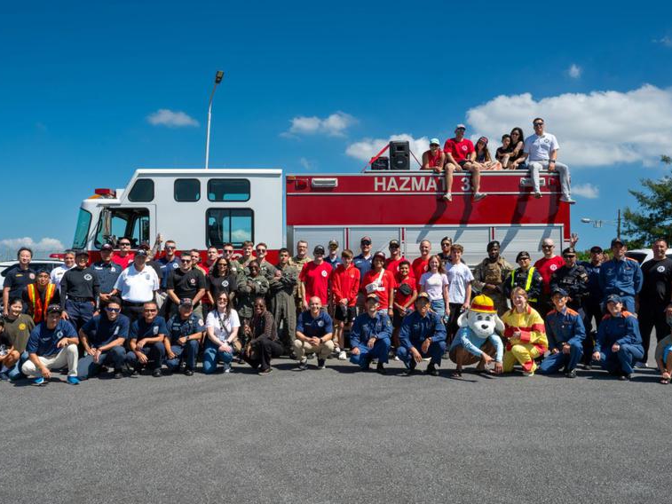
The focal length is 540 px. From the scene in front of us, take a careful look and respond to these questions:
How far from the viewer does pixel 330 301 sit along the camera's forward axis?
31.7 feet

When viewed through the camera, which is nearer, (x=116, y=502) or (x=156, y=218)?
(x=116, y=502)

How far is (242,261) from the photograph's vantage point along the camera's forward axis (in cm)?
1006

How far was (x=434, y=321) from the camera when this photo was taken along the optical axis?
8.40 meters

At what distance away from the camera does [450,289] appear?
951 centimetres

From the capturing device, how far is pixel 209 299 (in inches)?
368

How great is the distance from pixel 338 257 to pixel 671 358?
5727mm

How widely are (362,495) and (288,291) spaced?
5815 mm

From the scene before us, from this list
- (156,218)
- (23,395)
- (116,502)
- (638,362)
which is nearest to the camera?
(116,502)

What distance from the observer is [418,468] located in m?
4.47

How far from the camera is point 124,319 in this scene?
8226 mm

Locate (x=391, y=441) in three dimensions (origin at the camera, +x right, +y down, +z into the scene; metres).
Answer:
(0.53, 1.80, 5.15)

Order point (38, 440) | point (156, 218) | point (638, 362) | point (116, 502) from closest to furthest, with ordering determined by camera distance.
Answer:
point (116, 502) → point (38, 440) → point (638, 362) → point (156, 218)

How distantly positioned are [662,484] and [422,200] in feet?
24.2

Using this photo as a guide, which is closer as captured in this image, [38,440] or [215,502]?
[215,502]

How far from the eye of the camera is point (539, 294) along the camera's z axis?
30.5 ft

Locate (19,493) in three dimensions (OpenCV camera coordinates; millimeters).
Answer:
(-2343, 1794, 3945)

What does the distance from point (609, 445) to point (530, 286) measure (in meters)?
4.33

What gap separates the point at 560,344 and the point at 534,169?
407 cm

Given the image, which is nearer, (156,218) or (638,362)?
(638,362)

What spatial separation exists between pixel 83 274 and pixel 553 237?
8.93 m

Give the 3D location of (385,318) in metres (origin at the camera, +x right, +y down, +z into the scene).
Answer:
(0.79, 1.06, 8.70)

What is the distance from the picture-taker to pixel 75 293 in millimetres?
8622
